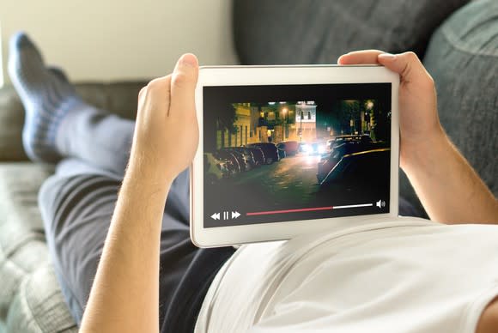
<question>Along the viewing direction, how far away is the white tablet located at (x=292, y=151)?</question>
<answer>About 1106 mm.</answer>
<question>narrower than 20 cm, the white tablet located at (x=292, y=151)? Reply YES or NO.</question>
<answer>NO.</answer>
